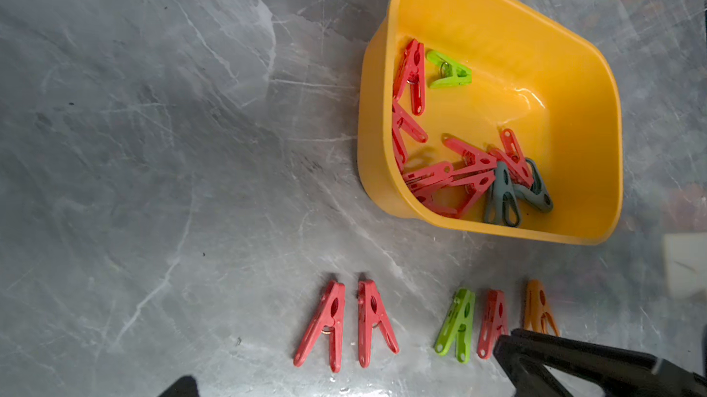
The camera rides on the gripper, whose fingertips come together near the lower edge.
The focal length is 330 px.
Is the yellow storage box at pixel [492, 6] inside 20 inches of the manipulator's finger tips? (yes/no)
Answer: yes
